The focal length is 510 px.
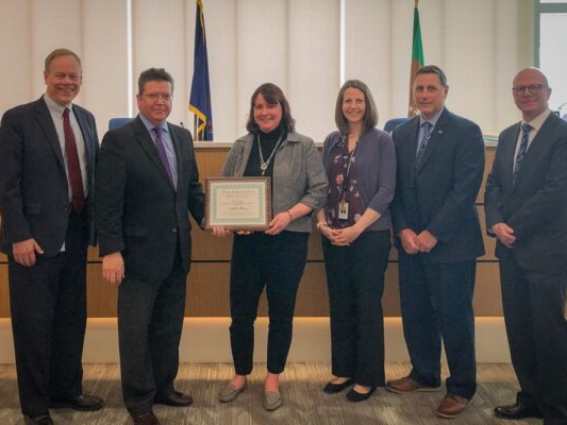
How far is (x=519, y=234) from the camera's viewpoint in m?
2.13

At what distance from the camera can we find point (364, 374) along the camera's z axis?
2470mm

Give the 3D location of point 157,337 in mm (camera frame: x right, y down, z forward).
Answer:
(-566, 564, 2324)

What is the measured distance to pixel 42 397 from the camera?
2.21 meters

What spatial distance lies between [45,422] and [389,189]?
182 centimetres

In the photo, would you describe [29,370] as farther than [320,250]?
No

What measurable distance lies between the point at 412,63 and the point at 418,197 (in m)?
3.19

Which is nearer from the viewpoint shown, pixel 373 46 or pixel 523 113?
pixel 523 113

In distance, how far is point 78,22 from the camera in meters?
5.41

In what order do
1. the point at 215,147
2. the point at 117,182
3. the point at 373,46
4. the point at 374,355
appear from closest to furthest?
the point at 117,182, the point at 374,355, the point at 215,147, the point at 373,46

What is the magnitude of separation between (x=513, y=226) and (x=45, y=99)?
6.82ft

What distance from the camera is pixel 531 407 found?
7.62ft

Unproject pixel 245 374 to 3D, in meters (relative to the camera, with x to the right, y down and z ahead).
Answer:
(-0.19, 0.81, 2.57)

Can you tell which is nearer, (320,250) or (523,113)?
(523,113)

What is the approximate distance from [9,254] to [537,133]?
2.28 meters

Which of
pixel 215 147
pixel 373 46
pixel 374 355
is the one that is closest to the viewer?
pixel 374 355

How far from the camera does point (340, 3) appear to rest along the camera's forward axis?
214 inches

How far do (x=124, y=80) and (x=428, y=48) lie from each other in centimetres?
325

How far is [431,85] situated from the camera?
7.81 ft

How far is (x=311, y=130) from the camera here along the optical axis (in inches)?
217

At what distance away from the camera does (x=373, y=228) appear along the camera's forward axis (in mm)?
2375

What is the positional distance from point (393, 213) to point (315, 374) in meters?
1.05

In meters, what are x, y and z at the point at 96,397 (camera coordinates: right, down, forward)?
(-0.90, 0.89, 2.48)
